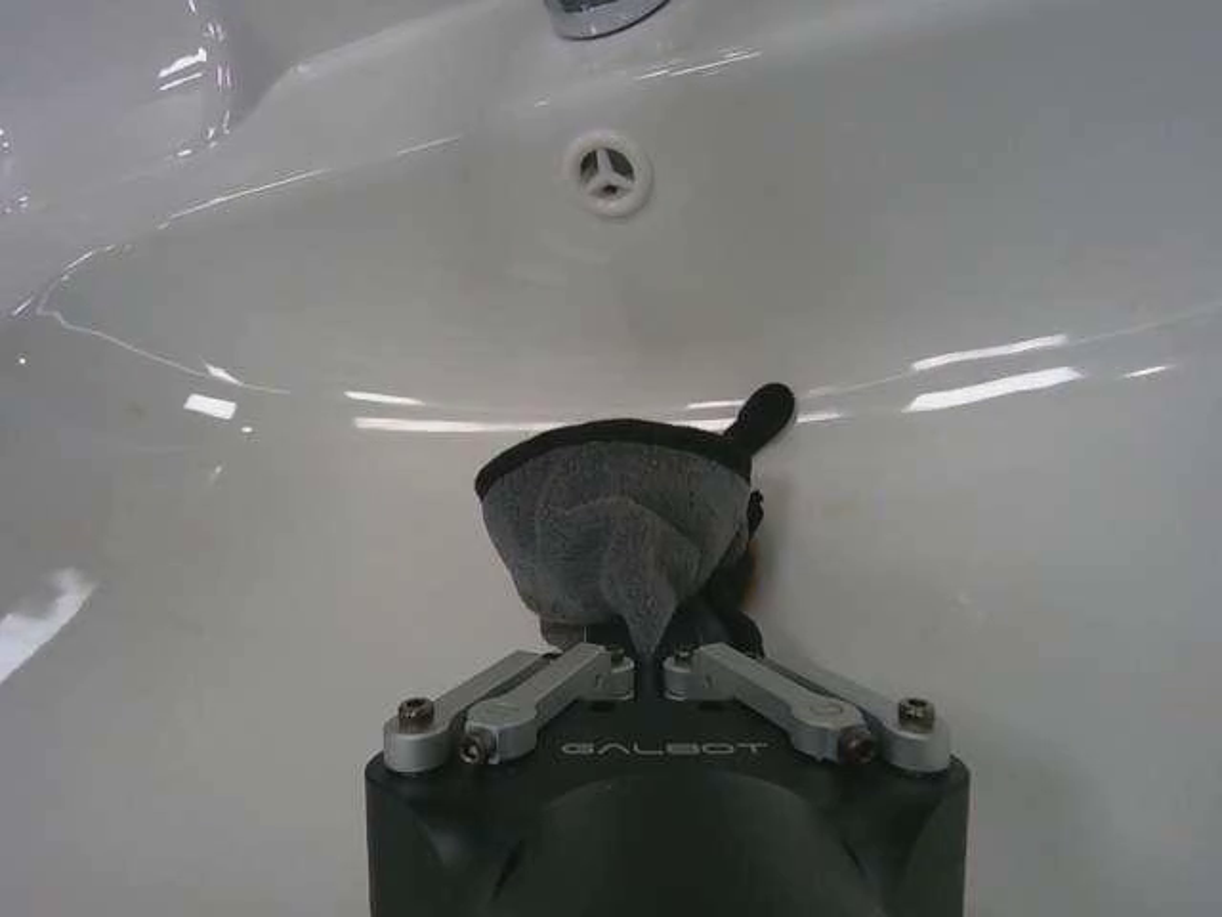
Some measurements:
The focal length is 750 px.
Q: What distance separates the small dark grey towel at <634, 554> from the camera? Give it in cm. Number only.
A: 17
Q: How much is the distance from the round metal drain at <608, 170> to the small dark grey towel at <634, 554>? Give it in cm. Number only.
A: 13
